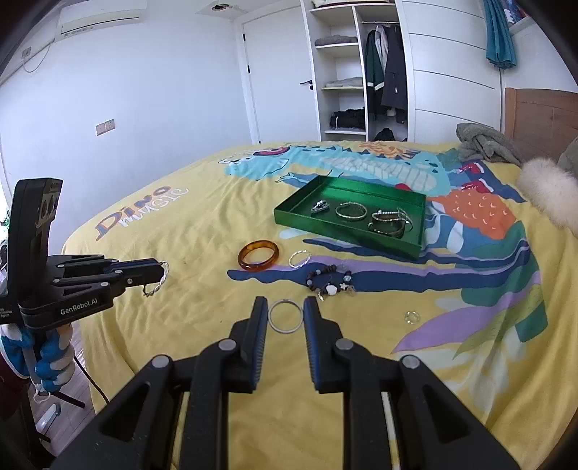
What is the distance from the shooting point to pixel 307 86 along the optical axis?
6.139 feet

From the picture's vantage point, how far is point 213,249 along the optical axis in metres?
0.43

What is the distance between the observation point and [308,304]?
112mm

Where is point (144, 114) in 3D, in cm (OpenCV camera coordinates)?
(-121.2, -110.4, 137.1)

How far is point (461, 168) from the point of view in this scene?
589 millimetres

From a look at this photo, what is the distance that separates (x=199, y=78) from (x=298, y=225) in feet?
7.38

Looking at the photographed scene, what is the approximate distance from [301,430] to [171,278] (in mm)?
336

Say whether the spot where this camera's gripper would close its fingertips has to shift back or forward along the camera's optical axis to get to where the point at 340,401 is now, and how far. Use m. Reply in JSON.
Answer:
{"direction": "forward", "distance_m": 0.056}

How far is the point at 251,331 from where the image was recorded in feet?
0.29

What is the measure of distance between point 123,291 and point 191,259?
0.27m

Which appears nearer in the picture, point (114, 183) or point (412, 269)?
point (412, 269)

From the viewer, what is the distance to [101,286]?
0.385ft

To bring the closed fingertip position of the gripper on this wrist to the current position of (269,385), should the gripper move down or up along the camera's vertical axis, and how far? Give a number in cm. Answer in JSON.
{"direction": "down", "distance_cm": 12.3}

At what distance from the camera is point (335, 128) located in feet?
5.49

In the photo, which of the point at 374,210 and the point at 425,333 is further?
the point at 374,210

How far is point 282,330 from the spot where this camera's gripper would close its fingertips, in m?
0.16

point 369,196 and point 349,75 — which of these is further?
point 349,75

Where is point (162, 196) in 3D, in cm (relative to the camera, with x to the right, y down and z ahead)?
(-47.6, -18.0, 74.8)

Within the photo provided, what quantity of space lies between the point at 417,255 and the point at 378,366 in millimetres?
320

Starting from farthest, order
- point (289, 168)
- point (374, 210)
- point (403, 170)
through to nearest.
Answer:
point (289, 168), point (403, 170), point (374, 210)

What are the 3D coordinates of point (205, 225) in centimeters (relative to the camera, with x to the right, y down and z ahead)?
(-19.5, -4.4, 51.1)

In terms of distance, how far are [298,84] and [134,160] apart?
1774 mm

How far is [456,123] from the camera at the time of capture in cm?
100.6

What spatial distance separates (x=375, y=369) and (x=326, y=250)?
0.33 m

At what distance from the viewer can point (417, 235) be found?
381 millimetres

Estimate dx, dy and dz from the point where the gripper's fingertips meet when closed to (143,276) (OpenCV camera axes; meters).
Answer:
(-0.129, -0.007, 0.040)

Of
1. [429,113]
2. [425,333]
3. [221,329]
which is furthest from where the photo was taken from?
[429,113]
